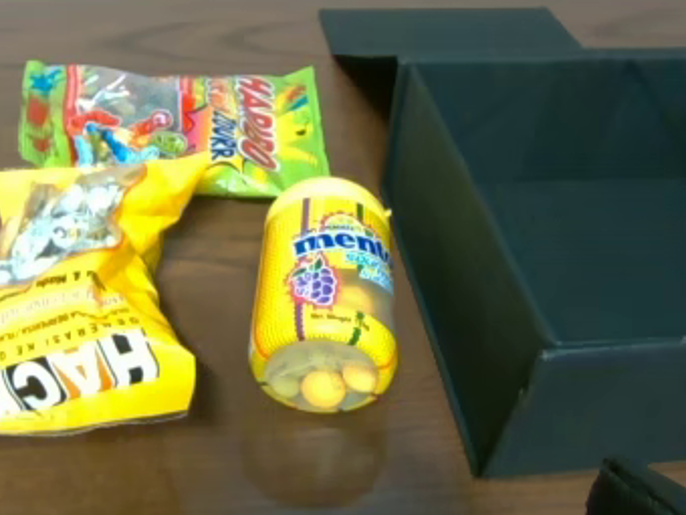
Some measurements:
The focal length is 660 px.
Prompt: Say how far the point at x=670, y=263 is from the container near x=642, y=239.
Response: around 0.020 m

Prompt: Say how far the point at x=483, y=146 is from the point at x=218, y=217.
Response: around 0.149 m

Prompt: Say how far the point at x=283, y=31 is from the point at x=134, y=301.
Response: around 0.341 m

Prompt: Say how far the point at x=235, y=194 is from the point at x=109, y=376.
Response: around 0.153 m

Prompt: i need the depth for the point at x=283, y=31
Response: around 0.519 m

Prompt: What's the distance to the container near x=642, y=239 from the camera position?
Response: around 0.366 m

